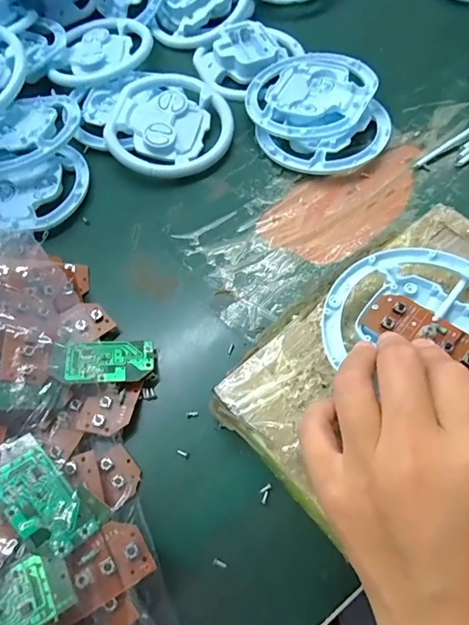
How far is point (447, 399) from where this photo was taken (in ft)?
0.536

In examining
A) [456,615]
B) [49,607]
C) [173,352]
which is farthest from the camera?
[173,352]

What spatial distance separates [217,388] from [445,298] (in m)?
0.138

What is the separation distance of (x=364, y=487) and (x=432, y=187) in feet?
0.849

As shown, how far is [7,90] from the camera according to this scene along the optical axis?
35.8 cm

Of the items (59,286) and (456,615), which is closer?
(456,615)

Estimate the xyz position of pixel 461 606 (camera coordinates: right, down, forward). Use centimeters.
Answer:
(7.6, 9.9, 13.6)

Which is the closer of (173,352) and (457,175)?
(173,352)

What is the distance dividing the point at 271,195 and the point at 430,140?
14.6cm

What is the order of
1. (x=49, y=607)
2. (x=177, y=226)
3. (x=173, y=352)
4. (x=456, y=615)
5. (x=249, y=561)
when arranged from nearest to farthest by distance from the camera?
1. (x=456, y=615)
2. (x=49, y=607)
3. (x=249, y=561)
4. (x=173, y=352)
5. (x=177, y=226)

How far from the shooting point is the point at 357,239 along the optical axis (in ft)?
1.018

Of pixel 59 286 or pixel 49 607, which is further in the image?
pixel 59 286

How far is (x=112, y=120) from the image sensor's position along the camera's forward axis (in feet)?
1.137

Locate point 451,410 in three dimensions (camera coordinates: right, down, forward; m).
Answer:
(0.082, 0.038, 0.159)

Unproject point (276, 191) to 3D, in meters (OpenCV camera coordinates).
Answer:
(0.032, -0.093, 0.330)

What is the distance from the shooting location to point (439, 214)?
0.287 metres

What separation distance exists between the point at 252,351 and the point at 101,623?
153 millimetres

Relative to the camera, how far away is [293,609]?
0.196 meters

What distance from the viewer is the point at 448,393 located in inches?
6.51

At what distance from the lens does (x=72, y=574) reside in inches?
6.77

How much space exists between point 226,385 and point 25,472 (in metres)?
0.111

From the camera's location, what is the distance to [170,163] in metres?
0.338

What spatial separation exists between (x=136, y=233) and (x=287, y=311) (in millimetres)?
134
